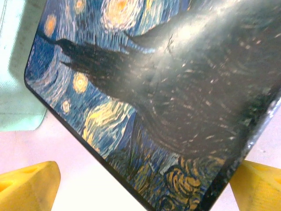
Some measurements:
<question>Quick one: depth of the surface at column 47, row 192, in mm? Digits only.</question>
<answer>84</answer>
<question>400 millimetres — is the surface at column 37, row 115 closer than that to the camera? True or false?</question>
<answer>true</answer>
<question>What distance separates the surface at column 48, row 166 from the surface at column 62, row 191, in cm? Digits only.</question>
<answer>21.1</answer>
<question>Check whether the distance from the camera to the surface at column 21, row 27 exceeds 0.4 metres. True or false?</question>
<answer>false</answer>
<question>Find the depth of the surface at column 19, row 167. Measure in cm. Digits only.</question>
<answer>32.8</answer>
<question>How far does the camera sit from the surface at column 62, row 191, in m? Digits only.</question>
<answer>0.256</answer>
